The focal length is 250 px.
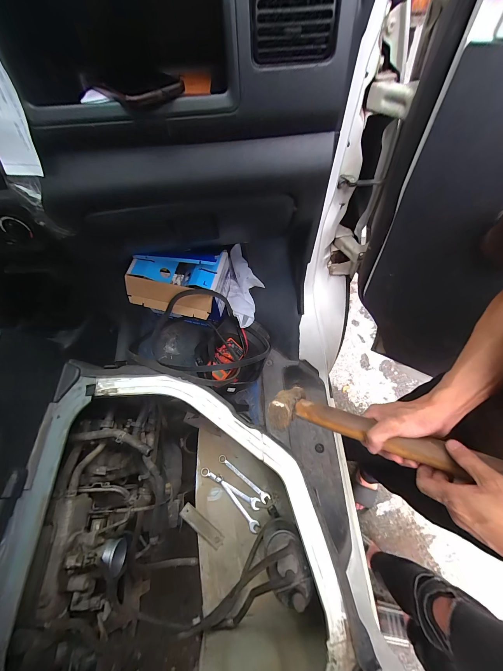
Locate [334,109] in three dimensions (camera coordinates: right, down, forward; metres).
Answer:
(0.114, -0.313, 0.348)

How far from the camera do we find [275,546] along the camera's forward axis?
477 millimetres

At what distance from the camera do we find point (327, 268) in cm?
74.5

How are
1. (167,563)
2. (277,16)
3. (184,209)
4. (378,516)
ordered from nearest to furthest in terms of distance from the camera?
(277,16)
(184,209)
(167,563)
(378,516)

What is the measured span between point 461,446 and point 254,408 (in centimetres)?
51.5

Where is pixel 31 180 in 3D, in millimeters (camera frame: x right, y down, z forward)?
(-323, -227, 368)

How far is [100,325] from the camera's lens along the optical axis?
2.414 ft

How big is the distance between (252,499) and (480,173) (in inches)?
32.14

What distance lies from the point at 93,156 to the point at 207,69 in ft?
0.772

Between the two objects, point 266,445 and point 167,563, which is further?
point 167,563

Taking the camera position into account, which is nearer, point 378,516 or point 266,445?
point 266,445

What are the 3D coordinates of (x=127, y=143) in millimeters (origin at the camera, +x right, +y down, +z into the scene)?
(-179, -276, 361)

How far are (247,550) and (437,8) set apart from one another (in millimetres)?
1033

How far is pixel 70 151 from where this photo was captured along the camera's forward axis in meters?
0.360

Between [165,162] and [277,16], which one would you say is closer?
[277,16]

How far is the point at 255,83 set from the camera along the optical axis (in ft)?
1.034

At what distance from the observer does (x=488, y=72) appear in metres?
0.306

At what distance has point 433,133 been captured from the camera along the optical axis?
1.218 ft

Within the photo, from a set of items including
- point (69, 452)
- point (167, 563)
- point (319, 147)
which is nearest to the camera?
point (319, 147)

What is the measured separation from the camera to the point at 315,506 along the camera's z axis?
455mm

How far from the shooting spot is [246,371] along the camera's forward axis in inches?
29.44

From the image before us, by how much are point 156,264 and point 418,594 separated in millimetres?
1095

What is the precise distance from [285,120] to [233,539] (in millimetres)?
855
